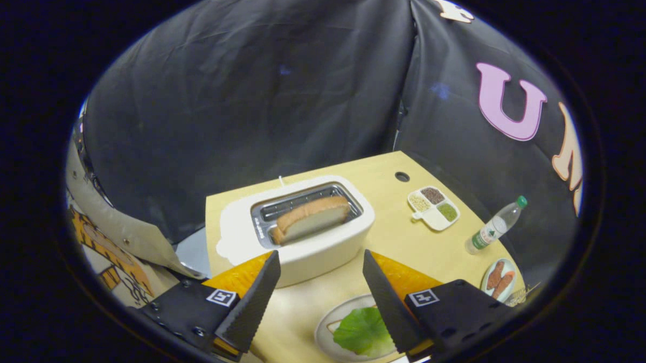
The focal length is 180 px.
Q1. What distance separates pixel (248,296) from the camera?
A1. The depth is 2.7 inches.

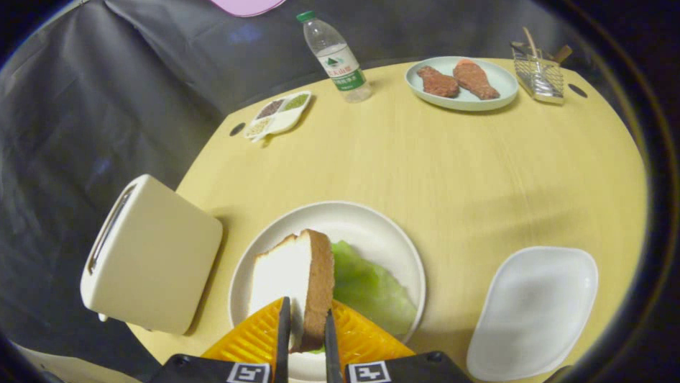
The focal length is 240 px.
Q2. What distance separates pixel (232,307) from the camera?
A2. The depth is 7.7 inches.

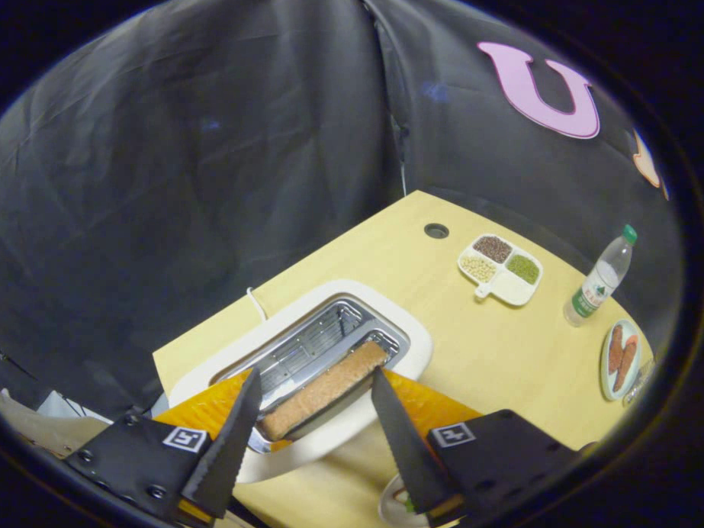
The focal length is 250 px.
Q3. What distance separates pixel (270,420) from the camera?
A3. The depth is 4.2 inches.

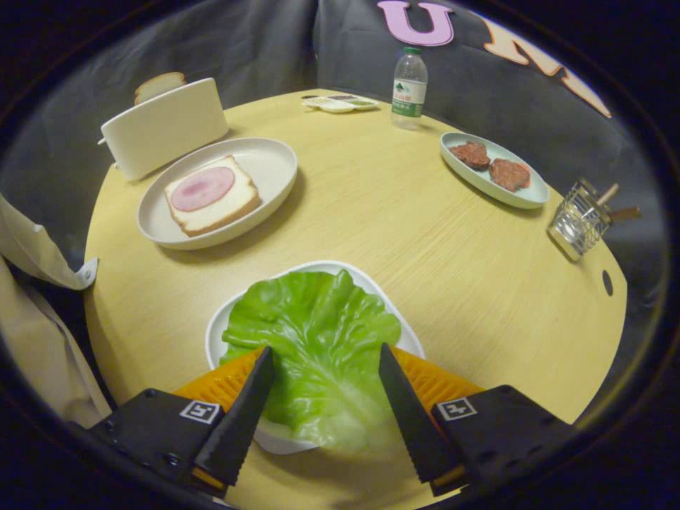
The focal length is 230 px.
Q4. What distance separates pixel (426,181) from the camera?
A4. The depth is 11.0 inches.

